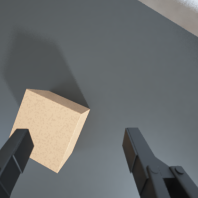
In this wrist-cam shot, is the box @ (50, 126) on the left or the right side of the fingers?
Left.
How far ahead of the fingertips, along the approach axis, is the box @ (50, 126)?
7.2 cm.
